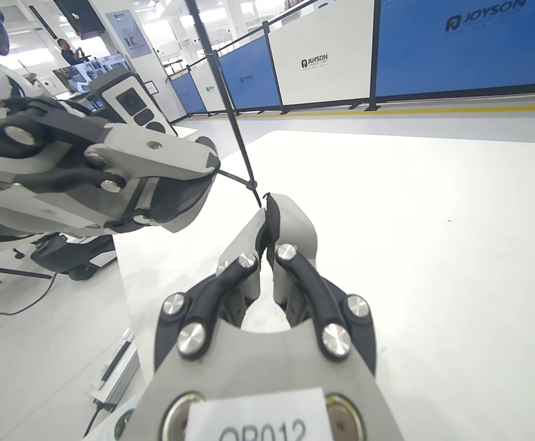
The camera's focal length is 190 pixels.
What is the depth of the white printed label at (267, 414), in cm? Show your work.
Real size ≈ 3.4 cm
Edge pixels: (189, 414), (327, 414)
Apparent size = 327 - 189 = 138 px
Depth = focal length × real size / apparent size = 190 × 3.4 / 138 = 4.7 cm
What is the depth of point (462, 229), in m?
0.223
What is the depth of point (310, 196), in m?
0.342
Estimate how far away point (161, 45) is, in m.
4.203
